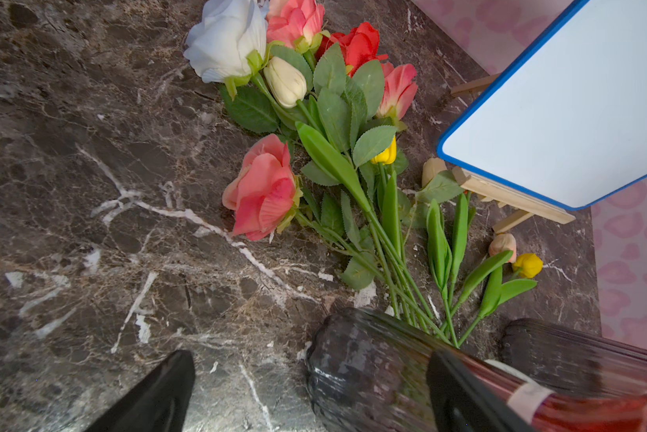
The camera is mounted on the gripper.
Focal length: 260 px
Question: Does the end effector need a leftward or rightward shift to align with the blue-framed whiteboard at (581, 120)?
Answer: Right!

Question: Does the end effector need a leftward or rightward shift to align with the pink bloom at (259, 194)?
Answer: Left!

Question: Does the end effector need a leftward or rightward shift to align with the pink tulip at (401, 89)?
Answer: Right!

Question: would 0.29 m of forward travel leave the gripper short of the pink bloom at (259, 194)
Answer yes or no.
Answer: No.

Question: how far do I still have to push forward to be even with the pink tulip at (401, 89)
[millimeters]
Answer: 262 mm ahead.

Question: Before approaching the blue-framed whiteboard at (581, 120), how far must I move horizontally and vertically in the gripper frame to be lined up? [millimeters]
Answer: The gripper should go 250 mm right and 51 mm up.

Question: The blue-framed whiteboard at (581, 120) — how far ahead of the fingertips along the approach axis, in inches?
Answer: Still 7.5 in.

